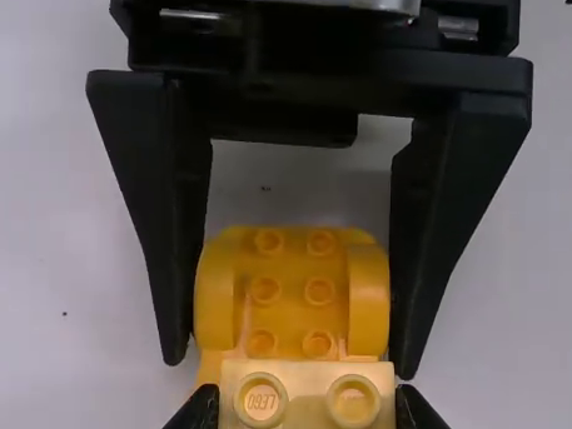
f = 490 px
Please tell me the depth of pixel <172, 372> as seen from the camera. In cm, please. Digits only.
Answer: 15.5
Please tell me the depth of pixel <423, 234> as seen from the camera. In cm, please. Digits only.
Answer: 12.0
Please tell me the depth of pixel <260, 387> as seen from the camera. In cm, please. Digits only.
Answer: 9.1
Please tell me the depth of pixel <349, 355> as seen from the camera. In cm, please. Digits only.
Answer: 11.8
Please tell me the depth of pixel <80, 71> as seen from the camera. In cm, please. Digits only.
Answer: 22.7
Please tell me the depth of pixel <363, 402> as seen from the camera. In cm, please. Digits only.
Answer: 8.9
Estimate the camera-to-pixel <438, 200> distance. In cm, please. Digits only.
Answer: 11.7
